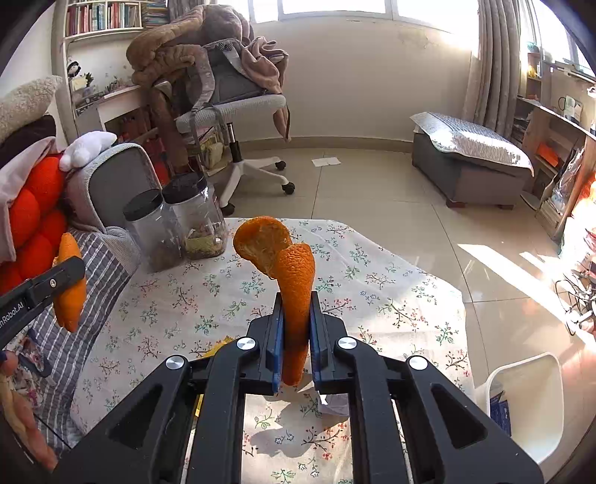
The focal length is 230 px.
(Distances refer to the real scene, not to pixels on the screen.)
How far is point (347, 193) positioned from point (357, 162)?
414 millimetres

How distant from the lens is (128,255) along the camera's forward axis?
420 mm

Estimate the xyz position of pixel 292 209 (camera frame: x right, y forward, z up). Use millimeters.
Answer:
(-24, 1035, 154)

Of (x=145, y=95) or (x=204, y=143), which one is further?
(x=204, y=143)

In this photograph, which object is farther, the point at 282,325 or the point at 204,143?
the point at 204,143

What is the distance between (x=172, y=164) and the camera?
3.265 feet

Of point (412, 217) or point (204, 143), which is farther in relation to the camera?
point (204, 143)

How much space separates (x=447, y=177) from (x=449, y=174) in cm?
2.2

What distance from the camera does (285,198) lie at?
1.109 m

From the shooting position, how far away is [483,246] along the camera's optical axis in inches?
29.07

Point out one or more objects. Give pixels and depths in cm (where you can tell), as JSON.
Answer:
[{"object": "tiled floor", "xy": [391, 209], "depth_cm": 97.5}, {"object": "white plastic bin", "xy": [529, 402]}]

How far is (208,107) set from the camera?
73.5 centimetres

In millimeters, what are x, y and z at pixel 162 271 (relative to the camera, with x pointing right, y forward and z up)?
(-291, 428, -61)

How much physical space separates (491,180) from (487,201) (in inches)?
5.15

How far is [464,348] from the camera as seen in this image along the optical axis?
0.243 meters

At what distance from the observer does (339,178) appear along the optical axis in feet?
4.009

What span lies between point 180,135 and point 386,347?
1155mm

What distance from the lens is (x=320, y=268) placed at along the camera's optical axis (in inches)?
16.02
